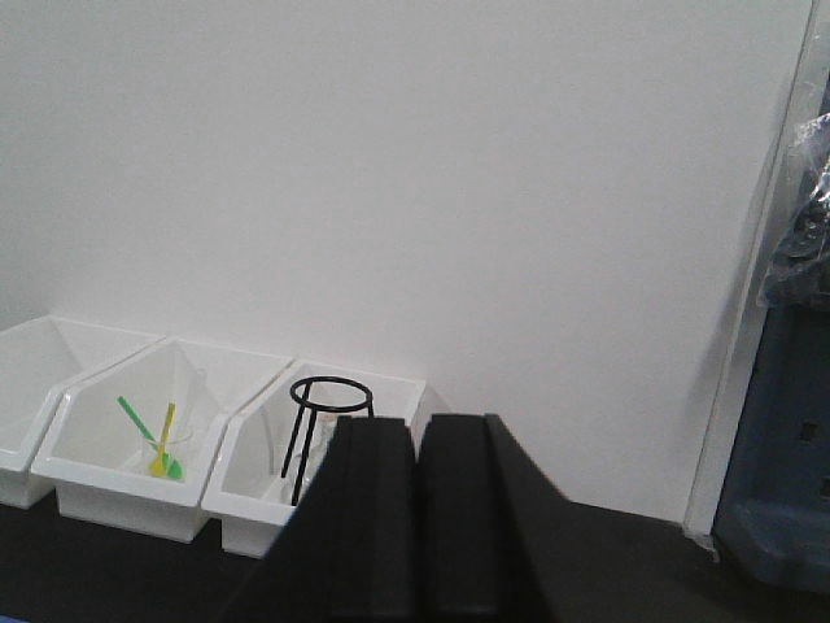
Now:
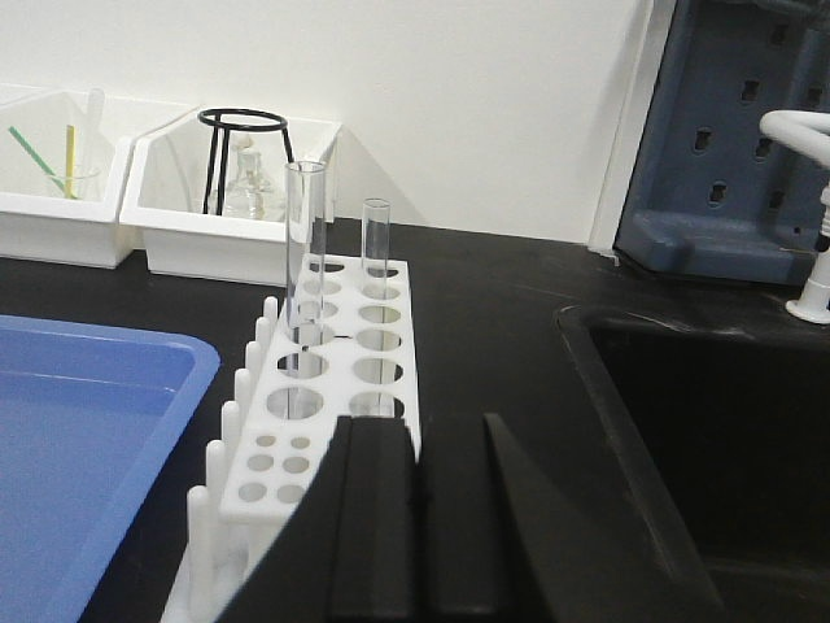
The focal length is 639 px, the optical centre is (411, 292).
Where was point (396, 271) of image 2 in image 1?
out of view
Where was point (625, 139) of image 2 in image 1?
[721, 421]
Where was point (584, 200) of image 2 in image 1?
[677, 477]
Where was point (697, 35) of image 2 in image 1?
[796, 330]
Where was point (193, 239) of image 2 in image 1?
[268, 526]
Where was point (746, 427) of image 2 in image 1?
out of view
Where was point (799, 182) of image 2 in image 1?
out of view
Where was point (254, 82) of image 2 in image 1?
[347, 340]
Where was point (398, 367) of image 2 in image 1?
out of view
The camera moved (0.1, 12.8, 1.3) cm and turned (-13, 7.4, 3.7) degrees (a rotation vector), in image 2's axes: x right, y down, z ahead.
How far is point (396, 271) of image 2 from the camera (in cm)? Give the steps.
In image 1: out of view, so can't triangulate
Estimated depth ≈ 40.0 cm
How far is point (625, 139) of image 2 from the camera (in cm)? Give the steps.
In image 1: (721, 421)
Lens distortion: small
Corrected for the turn = (721, 421) rotated by (13, -7.4, -3.7) degrees = (623, 255)
Disparity in y = 255 - 139 = 116 px
Pixels from centre = 255 - 292 = -37 px
Depth = (focal length · move down - pixels from centre · move ahead) / disparity = (639 · 12.8 - (-37) · 1.3) / 116 = (8179.2 - (-48.1)) / 116 = 8227.3 / 116 = 70.9 cm
